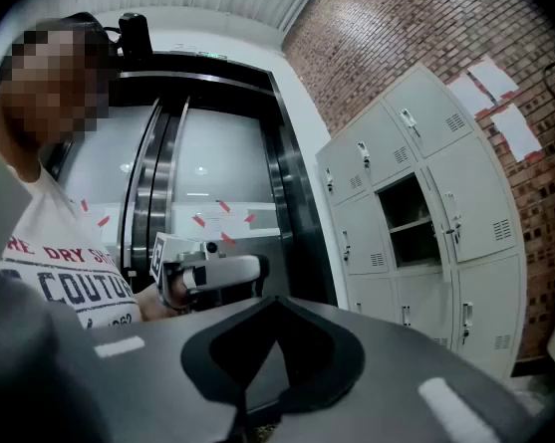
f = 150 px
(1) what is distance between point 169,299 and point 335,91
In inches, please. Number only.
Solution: 80.8
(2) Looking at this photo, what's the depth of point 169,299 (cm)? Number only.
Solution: 15.3
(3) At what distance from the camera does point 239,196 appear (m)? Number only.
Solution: 0.980
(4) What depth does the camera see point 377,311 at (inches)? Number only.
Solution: 26.2
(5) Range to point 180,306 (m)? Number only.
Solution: 0.158
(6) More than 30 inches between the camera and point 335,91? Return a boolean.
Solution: true
